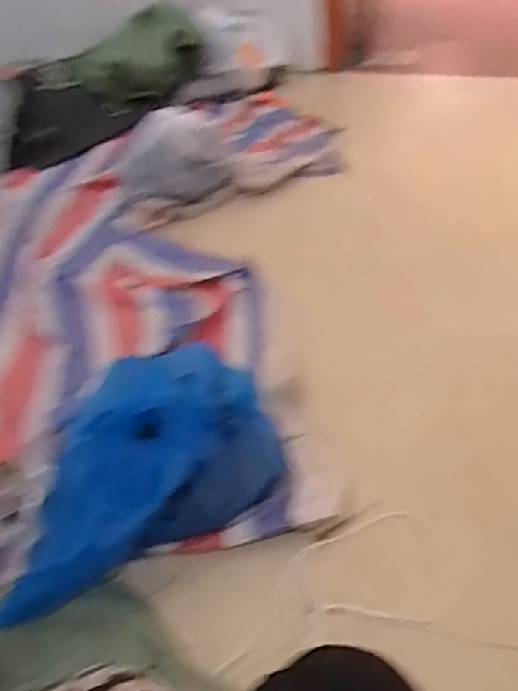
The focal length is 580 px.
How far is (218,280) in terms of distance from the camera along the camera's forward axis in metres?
1.34

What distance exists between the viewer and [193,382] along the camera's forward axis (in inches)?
36.59

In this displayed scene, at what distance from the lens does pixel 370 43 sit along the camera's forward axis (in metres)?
2.31

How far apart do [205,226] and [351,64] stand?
1136 millimetres

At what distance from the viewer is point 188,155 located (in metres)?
1.65

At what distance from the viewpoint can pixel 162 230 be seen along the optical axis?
5.311 ft

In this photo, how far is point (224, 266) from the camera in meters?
1.41

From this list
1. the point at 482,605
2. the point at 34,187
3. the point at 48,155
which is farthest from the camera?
the point at 48,155

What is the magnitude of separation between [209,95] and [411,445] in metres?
1.61

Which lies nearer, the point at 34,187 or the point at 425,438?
the point at 425,438

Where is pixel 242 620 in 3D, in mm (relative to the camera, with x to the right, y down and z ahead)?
(-24, 407, 876)

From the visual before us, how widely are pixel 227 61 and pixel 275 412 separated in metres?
1.50

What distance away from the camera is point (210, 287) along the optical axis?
1.33 meters

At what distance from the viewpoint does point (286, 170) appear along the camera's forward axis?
1681mm

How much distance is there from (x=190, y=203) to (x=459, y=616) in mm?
1193

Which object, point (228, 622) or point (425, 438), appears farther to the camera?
point (425, 438)

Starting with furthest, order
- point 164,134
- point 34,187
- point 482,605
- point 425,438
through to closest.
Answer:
point 34,187 > point 164,134 > point 425,438 > point 482,605

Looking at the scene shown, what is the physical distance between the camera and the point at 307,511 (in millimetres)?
899

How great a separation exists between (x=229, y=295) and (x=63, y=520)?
2.003ft

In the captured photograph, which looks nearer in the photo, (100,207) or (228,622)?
(228,622)

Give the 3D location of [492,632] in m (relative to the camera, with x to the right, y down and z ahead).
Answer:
(0.334, 0.410, 0.812)

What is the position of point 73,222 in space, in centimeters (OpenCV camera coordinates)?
(-49.6, -33.1, 160.9)

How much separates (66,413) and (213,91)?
4.832ft
